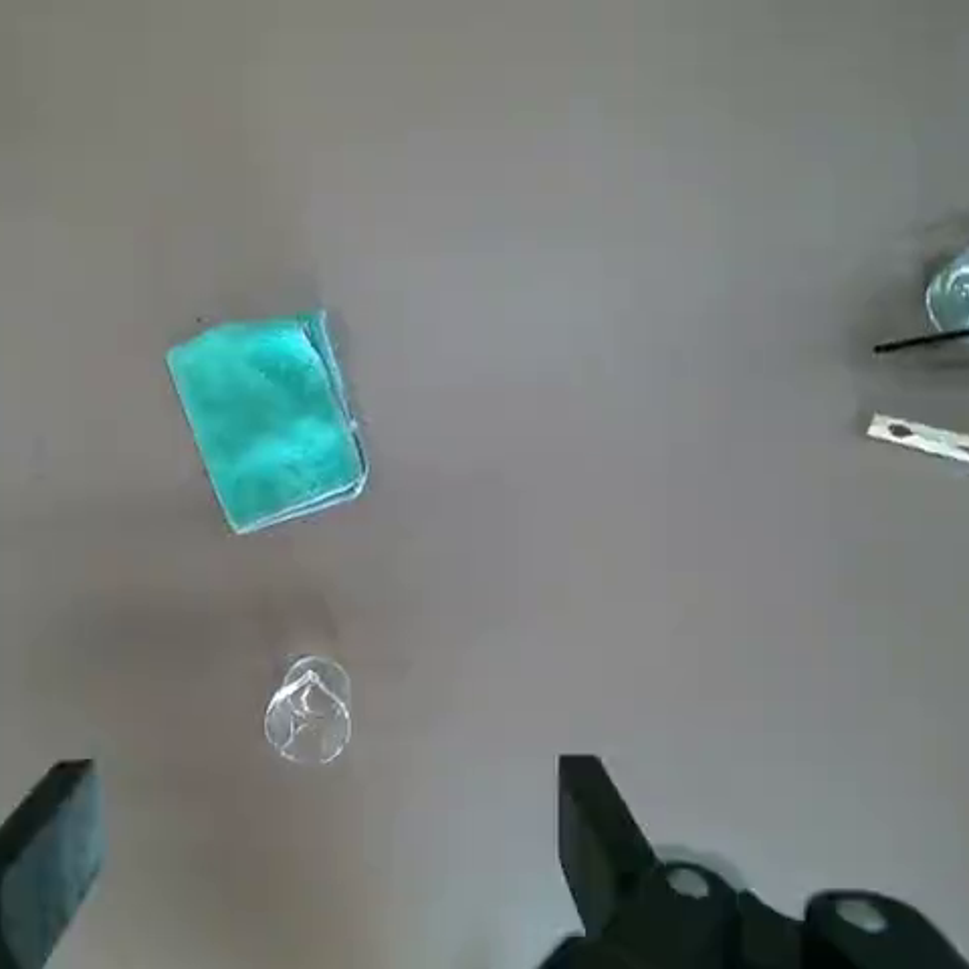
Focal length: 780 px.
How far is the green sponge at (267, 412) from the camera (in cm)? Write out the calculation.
Physical size ≈ 14.8 cm
Endpoints: (240, 322), (299, 515)
Size in the image = sqrt((299 - 240)^2 + (515 - 322)^2) = 202 px
Depth = focal length * physical size / size in the image = 780 * 14.8 / 202 = 57.1 cm
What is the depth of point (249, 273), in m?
0.575
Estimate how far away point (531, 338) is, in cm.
57.9
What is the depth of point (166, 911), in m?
0.638
